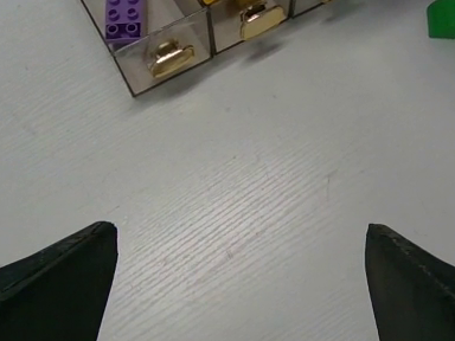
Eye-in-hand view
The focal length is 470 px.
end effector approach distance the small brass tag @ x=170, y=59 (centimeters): 22
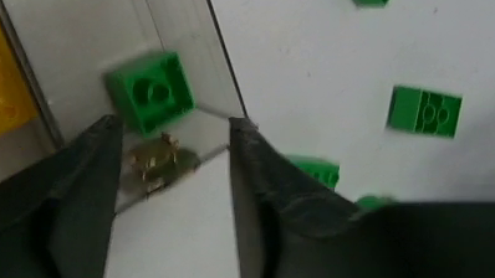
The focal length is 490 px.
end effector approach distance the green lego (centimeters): 6
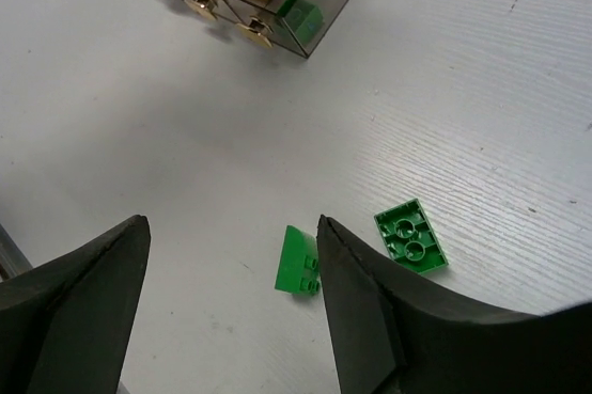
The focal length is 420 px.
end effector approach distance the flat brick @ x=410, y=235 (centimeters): 7
